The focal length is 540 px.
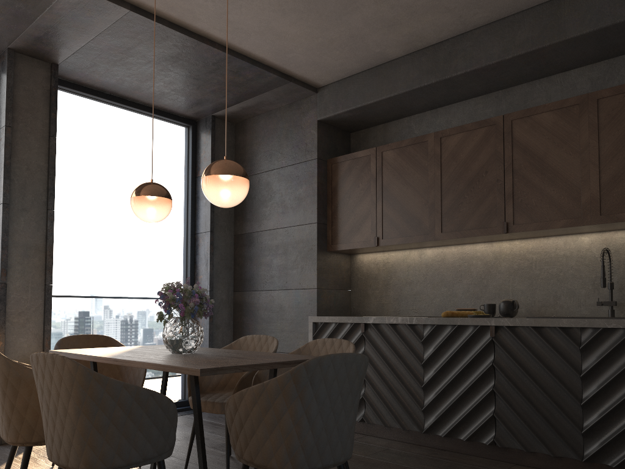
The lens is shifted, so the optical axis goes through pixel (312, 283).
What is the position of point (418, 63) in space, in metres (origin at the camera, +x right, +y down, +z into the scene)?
(0.83, -1.73, 4.24)

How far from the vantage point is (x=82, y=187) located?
482 cm

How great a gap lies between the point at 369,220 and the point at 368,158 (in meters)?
0.55

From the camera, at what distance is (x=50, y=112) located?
172 inches

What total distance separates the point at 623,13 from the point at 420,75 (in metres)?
1.42

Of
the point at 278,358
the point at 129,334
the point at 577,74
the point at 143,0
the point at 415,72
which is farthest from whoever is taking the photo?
the point at 129,334

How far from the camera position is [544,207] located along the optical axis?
3680 millimetres

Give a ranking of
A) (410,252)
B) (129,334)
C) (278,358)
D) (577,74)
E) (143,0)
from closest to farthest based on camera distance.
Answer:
(278,358) → (143,0) → (577,74) → (410,252) → (129,334)

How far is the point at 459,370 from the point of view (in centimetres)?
379

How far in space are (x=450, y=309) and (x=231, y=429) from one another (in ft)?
9.17

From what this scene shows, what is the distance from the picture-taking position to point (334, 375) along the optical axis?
202 cm

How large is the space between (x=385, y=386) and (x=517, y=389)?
1065 mm

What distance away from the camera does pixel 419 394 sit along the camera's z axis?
403cm

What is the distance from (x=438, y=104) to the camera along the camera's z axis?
15.1 ft

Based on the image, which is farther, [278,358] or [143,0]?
[143,0]

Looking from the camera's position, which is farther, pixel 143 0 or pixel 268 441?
pixel 143 0

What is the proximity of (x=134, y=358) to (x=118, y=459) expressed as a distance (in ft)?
2.07

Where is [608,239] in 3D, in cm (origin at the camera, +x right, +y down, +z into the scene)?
(204, -31, 371)

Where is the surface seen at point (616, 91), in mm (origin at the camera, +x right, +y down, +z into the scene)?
(1917, -1209, 3395)

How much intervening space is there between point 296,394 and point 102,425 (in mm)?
735

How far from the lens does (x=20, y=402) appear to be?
2399mm

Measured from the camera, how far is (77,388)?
77.4 inches
